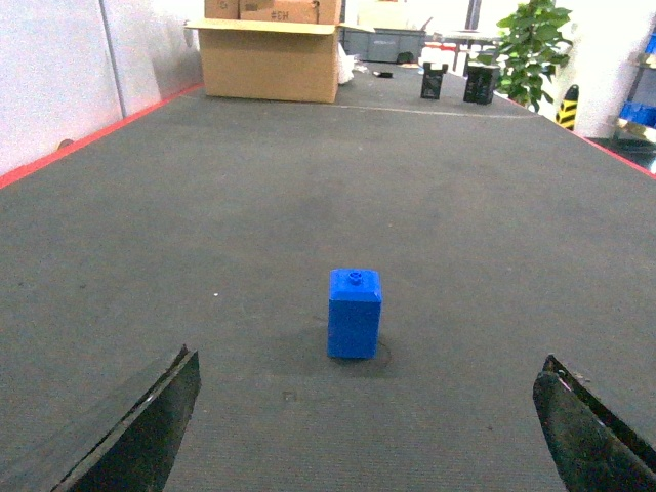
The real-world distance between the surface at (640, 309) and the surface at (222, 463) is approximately 18.8 inches.
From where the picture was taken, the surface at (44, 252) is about 20.6 inches away.
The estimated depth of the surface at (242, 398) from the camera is 13.5 inches.
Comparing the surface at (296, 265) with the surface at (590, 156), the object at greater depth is the surface at (590, 156).
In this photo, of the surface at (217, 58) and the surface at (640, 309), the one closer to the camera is the surface at (640, 309).
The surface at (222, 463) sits 11.6 inches from the camera.
